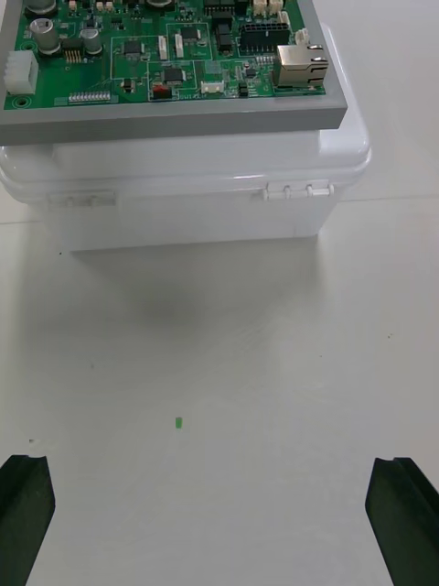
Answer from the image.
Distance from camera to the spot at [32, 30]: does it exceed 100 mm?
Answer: Yes.
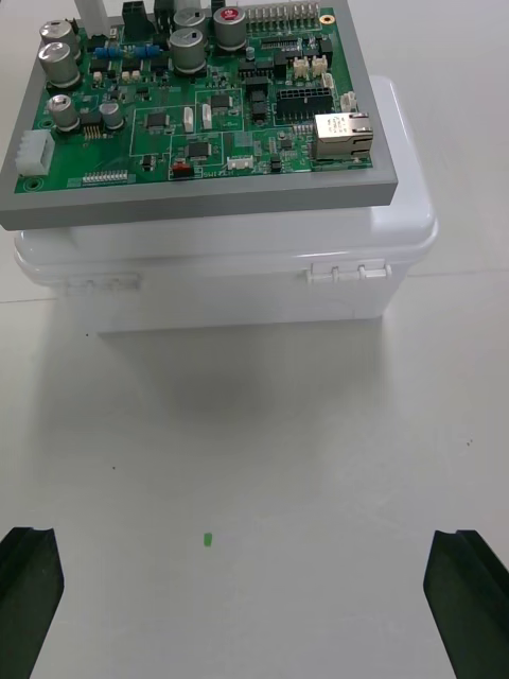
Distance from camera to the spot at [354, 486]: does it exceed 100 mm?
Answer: Yes.
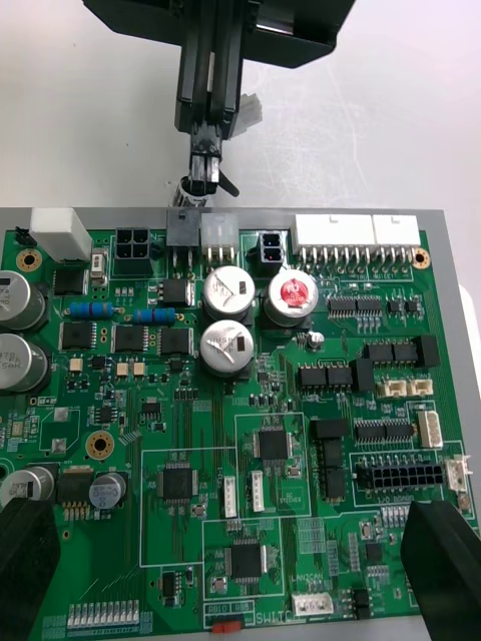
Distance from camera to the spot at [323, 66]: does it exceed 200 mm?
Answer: Yes.
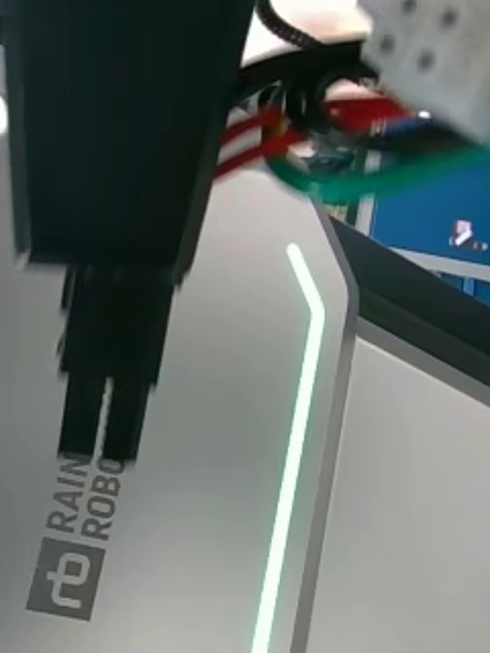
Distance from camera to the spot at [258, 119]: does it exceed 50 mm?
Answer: Yes.
